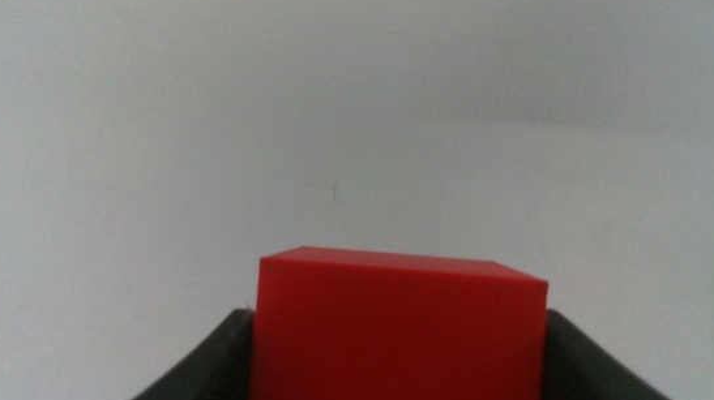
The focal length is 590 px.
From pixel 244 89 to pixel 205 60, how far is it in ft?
0.072

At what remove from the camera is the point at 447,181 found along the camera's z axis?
0.895 feet

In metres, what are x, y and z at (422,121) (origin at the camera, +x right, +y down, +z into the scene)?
(0.030, -0.036, 0.275)

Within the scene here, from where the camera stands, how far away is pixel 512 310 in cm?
10.5

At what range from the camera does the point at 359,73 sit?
0.899 ft

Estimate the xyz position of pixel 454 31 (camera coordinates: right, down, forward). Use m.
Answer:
(0.046, -0.080, 0.280)

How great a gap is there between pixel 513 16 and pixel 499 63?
2.4 cm

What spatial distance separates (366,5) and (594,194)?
0.456 ft

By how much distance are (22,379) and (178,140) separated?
0.393 ft

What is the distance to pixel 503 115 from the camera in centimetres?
27.9

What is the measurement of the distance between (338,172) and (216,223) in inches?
2.34

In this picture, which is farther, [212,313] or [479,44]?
[479,44]

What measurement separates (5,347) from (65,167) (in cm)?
7.9

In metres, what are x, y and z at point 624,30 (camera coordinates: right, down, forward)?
(0.129, -0.082, 0.288)

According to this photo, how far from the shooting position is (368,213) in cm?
26.8

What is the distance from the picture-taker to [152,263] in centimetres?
25.6

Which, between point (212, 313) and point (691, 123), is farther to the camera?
point (691, 123)

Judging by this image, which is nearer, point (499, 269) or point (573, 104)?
point (499, 269)

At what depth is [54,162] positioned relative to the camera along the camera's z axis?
0.841 ft

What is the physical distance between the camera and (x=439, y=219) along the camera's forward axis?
27.1 cm

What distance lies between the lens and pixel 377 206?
0.269 m
